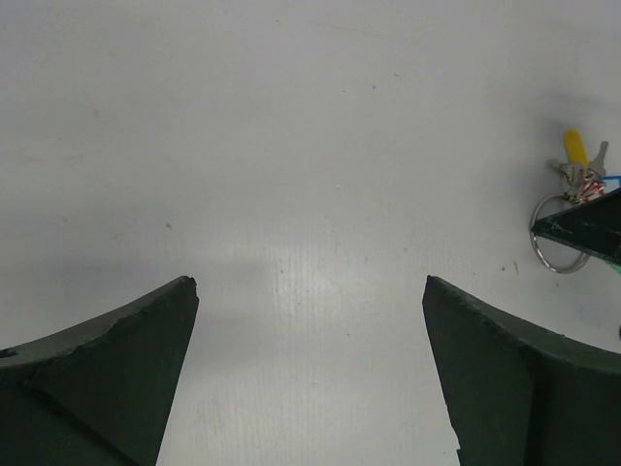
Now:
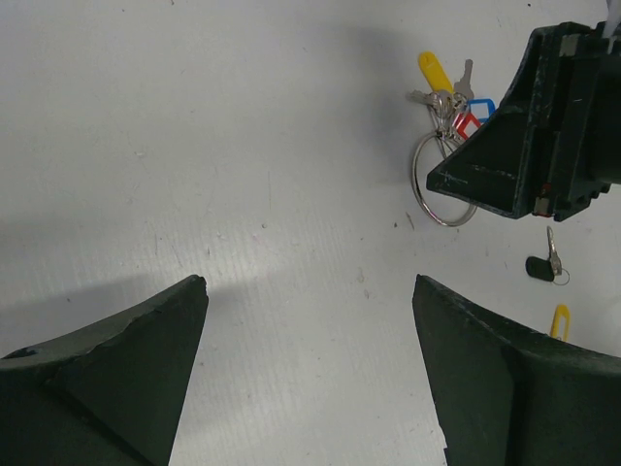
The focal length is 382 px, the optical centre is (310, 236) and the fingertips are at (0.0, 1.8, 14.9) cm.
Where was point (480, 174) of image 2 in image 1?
[588, 228]
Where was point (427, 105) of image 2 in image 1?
[561, 172]
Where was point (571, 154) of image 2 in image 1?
out of view
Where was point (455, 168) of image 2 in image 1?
[565, 221]
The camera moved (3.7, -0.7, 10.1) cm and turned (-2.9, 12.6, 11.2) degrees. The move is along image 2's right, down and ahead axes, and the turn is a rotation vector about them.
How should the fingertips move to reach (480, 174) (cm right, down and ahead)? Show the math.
In image 1: (588, 228)
Lens distortion: too large to triangulate
Depth by eye ≈ 24.4 cm
Right of the camera = (x - centre x) × depth / focal length = (480 - 310) × 24.4 / 382 = 10.9 cm
Down from the camera = (y - centre y) × depth / focal length = (174 - 236) × 24.4 / 382 = -4.0 cm
Offset = (right, down, depth) - fingertips = (10.9, -4.0, 24.4) - (0.0, 1.8, 14.9) = (10.9, -5.8, 9.5) cm
If I closed now, would that point be between the fingertips? no
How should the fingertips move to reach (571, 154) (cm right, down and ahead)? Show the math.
In image 1: out of view, so can't triangulate
Depth by eye ≈ 18.8 cm
Right of the camera ≈ 13.0 cm
Down from the camera ≈ -4.1 cm
Offset = (right, down, depth) - fingertips = (13.0, -4.1, 18.8) - (0.0, 1.8, 14.9) = (13.0, -5.9, 3.9) cm
If I closed now, would that point be between the fingertips? no
